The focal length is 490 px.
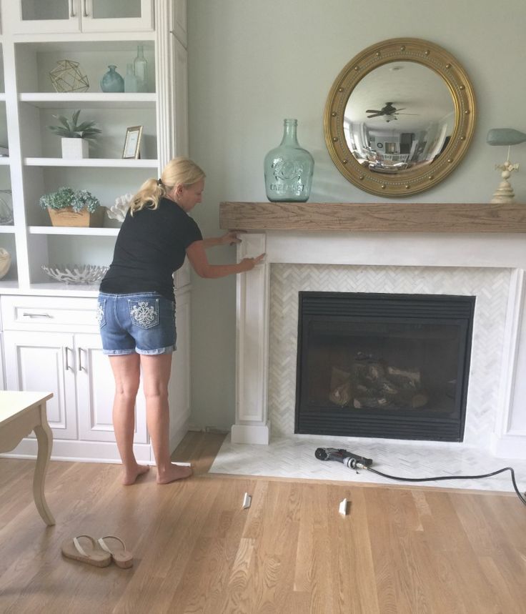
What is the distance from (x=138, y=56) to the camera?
2447 millimetres

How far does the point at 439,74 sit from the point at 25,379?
2590mm

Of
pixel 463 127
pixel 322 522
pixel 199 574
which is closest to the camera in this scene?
pixel 199 574

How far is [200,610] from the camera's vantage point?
5.09 feet

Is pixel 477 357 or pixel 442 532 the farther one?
pixel 477 357

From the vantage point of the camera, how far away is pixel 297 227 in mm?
2430

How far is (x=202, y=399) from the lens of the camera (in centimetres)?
292

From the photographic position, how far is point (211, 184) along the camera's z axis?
106 inches

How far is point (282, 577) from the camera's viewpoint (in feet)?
5.59

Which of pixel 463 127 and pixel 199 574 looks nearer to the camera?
pixel 199 574

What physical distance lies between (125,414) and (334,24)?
218 centimetres

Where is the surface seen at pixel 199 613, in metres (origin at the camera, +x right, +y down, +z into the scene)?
(-0.20, 0.95, 1.53)

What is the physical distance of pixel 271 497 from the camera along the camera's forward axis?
2.22 m

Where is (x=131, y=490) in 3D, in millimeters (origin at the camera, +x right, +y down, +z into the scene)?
(-598, 838, 2252)

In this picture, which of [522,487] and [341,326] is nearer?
[522,487]

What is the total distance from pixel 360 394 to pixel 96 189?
6.20ft

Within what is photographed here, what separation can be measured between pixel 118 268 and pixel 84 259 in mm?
745

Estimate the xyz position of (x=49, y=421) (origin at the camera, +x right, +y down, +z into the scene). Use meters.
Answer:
(-1.09, 0.58, 2.52)

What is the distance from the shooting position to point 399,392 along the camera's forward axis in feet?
9.42

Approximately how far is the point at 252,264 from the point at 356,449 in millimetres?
1173

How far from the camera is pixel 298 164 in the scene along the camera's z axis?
95.9 inches

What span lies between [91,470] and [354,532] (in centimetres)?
130

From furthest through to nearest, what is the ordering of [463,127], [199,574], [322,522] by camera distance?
[463,127] > [322,522] > [199,574]
